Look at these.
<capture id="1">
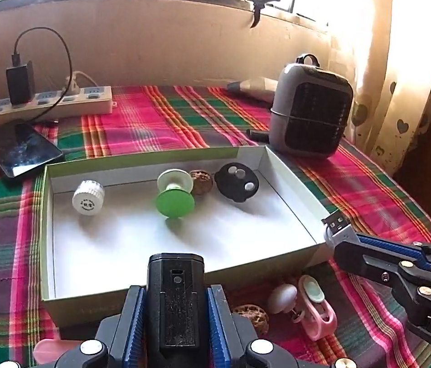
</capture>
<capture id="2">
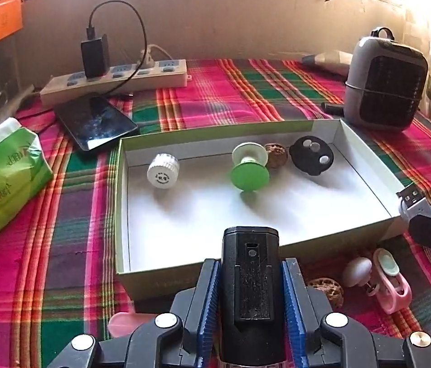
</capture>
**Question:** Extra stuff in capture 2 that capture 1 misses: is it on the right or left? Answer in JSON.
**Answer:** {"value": "left"}

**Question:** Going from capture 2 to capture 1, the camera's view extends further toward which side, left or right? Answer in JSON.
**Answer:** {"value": "right"}

